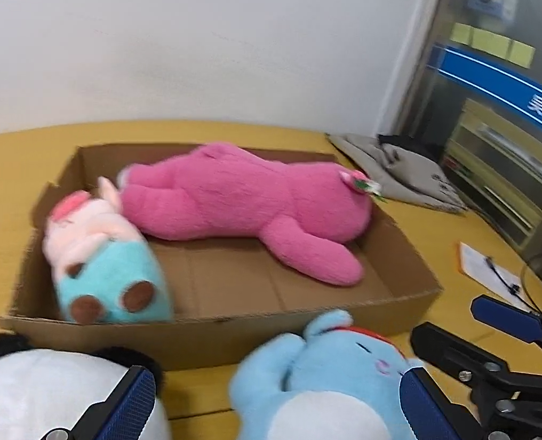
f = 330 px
> Identify the one closer to the camera: the point at (510, 70) or the point at (392, 221).
the point at (392, 221)
> Give me the range from the camera to the point at (185, 125).
0.833 m
> Is the point at (270, 331) or is the point at (489, 320) the farther one from the camera?
the point at (270, 331)
> What's the distance to the point at (436, 436) from the camera position?
0.070 m
